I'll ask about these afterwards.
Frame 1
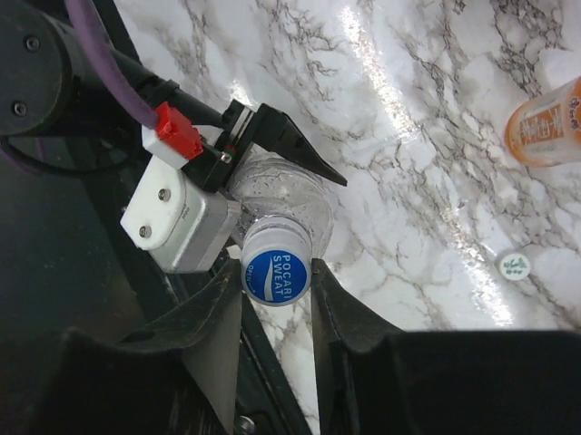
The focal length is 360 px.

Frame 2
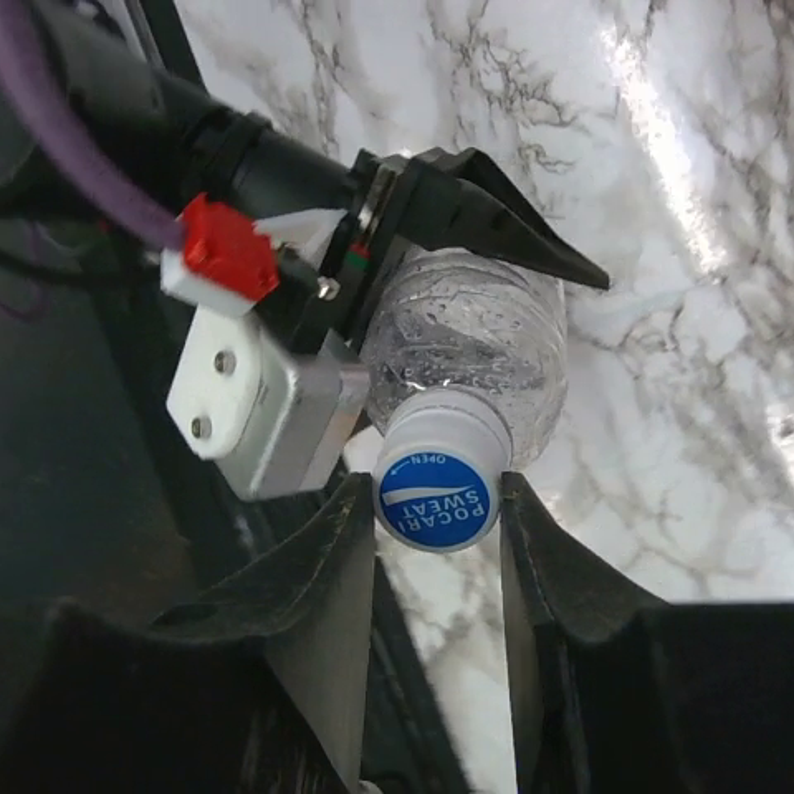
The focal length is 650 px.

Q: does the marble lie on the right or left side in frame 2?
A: right
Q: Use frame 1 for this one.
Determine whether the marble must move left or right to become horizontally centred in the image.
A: left
